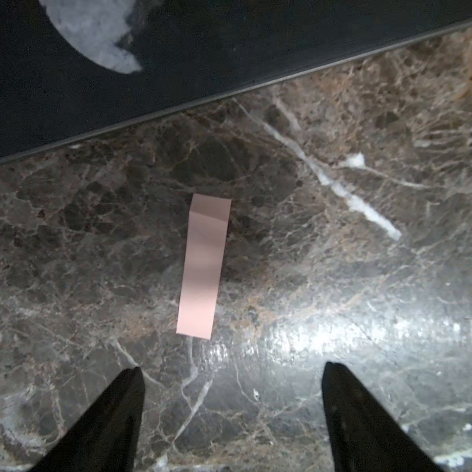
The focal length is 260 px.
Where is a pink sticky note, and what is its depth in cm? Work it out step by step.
Pixel: (203, 266)
Endpoints: (191, 336), (211, 196)
Size in the image = √((211 − 191)² + (336 − 196)²) = 141 px
True size ≈ 7.2 cm
Depth = focal length × true size ÷ size in the image = 260 × 7.2 ÷ 141 = 13.3 cm
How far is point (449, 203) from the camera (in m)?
0.126
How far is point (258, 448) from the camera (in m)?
0.153
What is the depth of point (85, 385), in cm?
15.4
